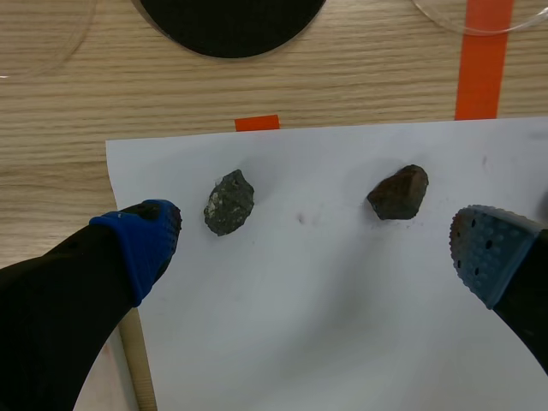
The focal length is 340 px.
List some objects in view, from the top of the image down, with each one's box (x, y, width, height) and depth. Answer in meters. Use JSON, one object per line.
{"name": "black round disc", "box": [140, 0, 185, 58], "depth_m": 0.136}
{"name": "orange tape strip", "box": [456, 0, 58, 120], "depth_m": 0.148}
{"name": "clear glass dish", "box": [0, 0, 96, 81], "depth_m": 0.139}
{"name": "orange tape strip", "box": [235, 115, 45, 17], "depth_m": 0.153}
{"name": "white paper sheet", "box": [107, 118, 441, 293], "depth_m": 0.184}
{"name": "gray rock", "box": [367, 164, 62, 56], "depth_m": 0.152}
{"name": "gray rock", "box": [204, 170, 50, 66], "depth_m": 0.147}

